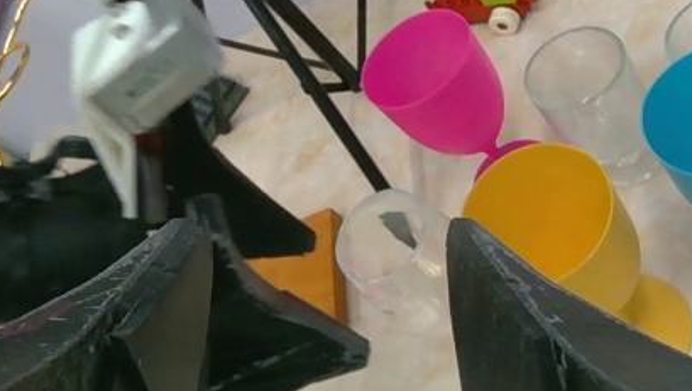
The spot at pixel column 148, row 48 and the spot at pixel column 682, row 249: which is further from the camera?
The spot at pixel column 682, row 249
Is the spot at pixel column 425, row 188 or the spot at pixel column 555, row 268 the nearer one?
The spot at pixel column 555, row 268
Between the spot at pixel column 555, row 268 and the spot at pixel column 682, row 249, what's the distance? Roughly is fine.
0.12 m
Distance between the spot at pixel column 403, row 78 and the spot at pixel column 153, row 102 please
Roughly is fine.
0.30 m
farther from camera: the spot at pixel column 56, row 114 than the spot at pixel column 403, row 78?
Yep
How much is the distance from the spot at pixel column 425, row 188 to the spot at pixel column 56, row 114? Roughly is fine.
0.69 m
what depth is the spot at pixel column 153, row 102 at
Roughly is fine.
0.25 m
